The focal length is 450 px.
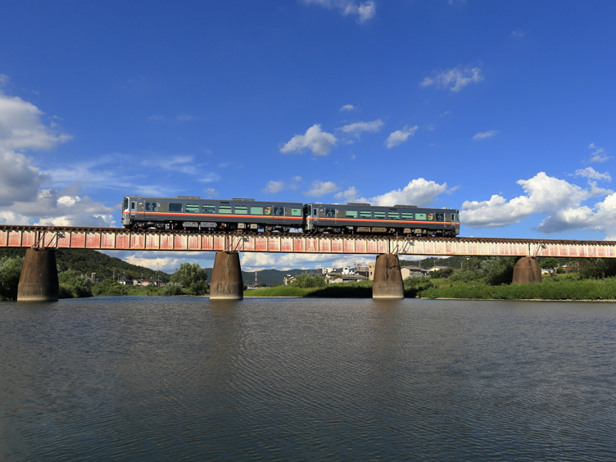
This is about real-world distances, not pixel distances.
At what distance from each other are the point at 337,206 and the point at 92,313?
116 feet

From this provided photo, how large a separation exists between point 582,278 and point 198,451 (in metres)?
82.2

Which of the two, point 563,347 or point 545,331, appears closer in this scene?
point 563,347

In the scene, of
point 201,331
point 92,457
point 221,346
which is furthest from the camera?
point 201,331

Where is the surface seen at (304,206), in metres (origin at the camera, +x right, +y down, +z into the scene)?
(-0.58, -3.28, 61.99)

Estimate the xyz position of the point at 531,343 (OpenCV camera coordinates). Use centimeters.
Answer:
(973, 495, 1995)

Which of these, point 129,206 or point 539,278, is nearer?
point 129,206

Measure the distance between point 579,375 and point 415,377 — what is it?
16.5ft

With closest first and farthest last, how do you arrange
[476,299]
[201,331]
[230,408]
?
[230,408], [201,331], [476,299]

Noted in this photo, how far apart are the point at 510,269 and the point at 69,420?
7593 centimetres

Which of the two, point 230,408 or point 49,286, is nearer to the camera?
point 230,408

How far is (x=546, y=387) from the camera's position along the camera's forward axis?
12188 millimetres

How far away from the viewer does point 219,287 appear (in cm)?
5863

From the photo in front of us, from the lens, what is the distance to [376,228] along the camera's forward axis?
2460 inches

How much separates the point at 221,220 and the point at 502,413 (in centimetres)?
4992

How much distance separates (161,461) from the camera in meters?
6.86

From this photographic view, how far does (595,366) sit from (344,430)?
10933mm

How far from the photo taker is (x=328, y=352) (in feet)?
56.7

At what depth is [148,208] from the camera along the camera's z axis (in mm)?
55259

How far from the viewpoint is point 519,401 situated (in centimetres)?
1073

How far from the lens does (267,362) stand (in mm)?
15017

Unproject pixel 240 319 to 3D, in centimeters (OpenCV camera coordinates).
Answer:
(-482, 633, 3151)

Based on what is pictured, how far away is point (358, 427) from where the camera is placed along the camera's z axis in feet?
28.4
